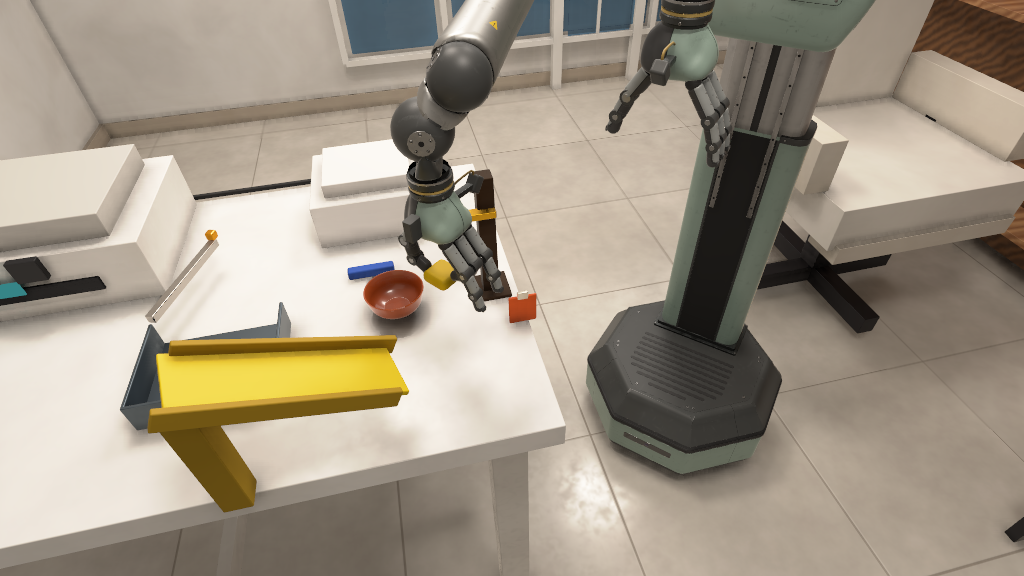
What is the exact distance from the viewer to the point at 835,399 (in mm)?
1823

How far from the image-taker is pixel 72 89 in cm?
303.9

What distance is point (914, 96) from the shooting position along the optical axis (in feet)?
6.41

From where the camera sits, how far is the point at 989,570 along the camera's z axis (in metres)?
1.43

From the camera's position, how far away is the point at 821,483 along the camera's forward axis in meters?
1.61

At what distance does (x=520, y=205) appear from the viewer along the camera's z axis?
2.69m

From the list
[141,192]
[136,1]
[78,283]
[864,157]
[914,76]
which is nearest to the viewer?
[78,283]

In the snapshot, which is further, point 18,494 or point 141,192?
point 141,192

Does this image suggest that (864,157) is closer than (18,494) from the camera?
No

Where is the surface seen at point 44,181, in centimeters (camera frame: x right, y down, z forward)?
(-88.6, -20.2, 106.4)

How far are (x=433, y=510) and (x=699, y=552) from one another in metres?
0.73

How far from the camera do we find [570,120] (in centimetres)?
332.1

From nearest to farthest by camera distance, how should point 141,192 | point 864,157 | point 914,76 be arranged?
point 141,192 < point 864,157 < point 914,76

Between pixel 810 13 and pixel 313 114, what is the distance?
3.15 metres

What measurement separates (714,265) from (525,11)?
3.304 feet

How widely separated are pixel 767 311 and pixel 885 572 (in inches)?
37.03

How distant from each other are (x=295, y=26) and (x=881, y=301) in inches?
125.88

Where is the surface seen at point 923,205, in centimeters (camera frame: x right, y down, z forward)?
(116.7, -23.4, 159.1)

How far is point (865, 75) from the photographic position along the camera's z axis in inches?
76.99

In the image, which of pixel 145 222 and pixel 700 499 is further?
pixel 700 499

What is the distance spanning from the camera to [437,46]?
0.62 meters

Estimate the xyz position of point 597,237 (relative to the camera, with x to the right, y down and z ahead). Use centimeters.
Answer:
(37.9, -22.4, 248.6)

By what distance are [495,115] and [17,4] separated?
240.5 cm
